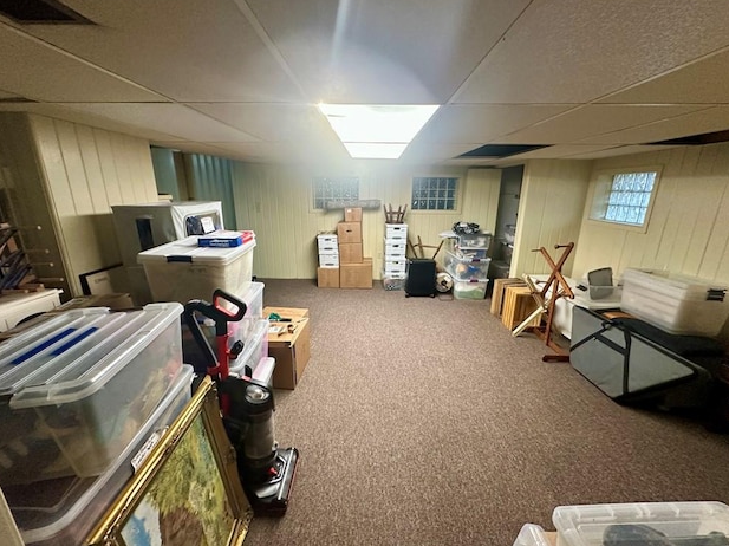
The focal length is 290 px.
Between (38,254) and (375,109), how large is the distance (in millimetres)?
1937

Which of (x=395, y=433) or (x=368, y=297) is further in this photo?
(x=368, y=297)

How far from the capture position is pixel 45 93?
45.6 inches

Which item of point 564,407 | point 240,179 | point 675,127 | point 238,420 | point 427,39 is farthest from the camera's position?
point 240,179

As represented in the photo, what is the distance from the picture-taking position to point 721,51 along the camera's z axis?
0.81 meters

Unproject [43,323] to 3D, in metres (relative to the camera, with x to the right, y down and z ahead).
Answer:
(-1.12, 0.18, 1.03)

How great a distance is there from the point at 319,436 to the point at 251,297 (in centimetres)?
104

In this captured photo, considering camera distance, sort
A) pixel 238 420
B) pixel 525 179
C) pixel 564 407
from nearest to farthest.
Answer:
1. pixel 238 420
2. pixel 564 407
3. pixel 525 179

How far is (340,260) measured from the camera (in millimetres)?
4753

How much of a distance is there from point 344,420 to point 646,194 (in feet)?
12.0

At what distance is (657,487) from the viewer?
163 cm

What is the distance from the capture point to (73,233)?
5.37 ft

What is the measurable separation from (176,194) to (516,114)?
370 centimetres

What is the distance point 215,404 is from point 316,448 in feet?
2.86

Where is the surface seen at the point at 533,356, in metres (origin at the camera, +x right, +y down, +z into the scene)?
(1.71, 0.84, 2.93)

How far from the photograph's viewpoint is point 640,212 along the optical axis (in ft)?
9.92

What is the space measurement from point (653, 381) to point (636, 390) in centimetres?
14

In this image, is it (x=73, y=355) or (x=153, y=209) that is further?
(x=153, y=209)

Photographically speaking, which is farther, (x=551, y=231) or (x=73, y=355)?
(x=551, y=231)

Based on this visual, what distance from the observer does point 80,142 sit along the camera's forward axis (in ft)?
5.47

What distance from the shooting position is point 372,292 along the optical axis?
4628 mm

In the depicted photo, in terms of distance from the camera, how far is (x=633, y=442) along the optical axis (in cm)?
192

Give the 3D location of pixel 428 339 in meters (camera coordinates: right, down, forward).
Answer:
(0.72, 0.74, 3.24)
